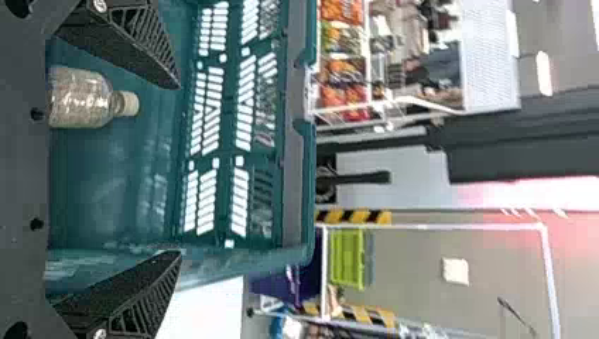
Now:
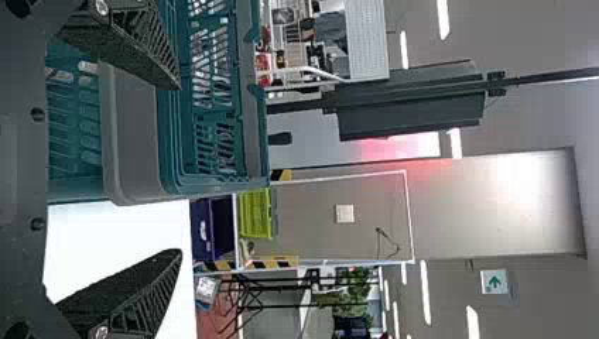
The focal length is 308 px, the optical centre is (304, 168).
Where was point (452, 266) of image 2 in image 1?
out of view
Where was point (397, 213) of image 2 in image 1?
[532, 282]
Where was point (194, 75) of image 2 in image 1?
[237, 110]
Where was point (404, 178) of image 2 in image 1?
[542, 238]
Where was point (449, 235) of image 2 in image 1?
out of view
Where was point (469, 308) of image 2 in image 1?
out of view
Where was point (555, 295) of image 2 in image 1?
out of view
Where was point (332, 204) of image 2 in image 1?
[438, 257]
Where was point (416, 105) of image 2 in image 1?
[561, 142]
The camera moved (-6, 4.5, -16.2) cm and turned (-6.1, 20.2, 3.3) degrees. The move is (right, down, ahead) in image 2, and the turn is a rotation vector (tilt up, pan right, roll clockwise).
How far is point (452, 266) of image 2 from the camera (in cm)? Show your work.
Same point in image 1: out of view, so can't triangulate
Estimated depth ≈ 357.8 cm
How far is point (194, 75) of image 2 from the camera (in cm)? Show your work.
Same point in image 1: (237, 110)
Lens distortion: small
Without the rotation = (237, 110) rotated by (6.1, -20.2, -3.3) degrees = (99, 71)
Shift in x = 99 - 194 = -95 px
Pixels from centre = 99 - 304 = -205 px
Depth = (focal length × move right - pixels from centre × move ahead) / shift = (308 × (-6) - (-205) × (-16.2)) / (-95) = (-1848 - 3321) / (-95) = -5169 / (-95) = 54.4 cm
